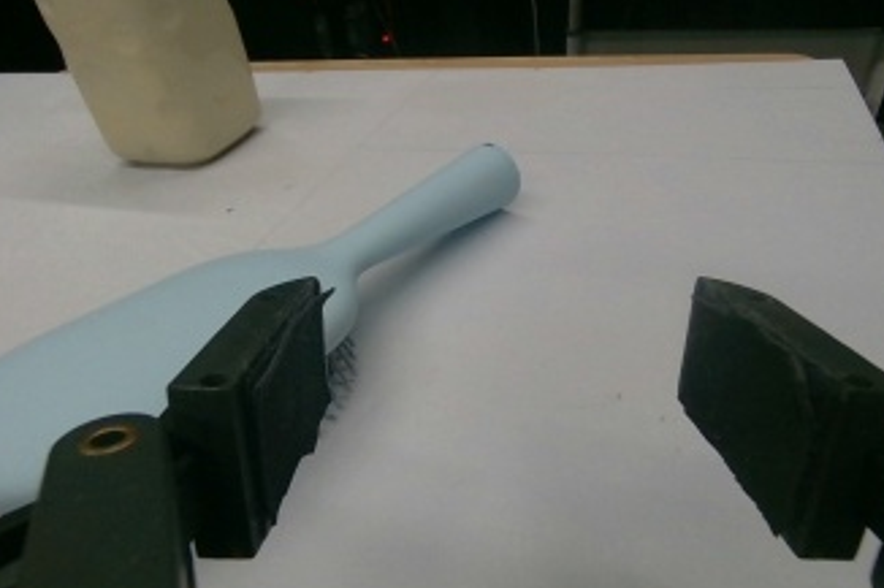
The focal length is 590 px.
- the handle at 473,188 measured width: 0.9 in
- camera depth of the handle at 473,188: 9.8 in
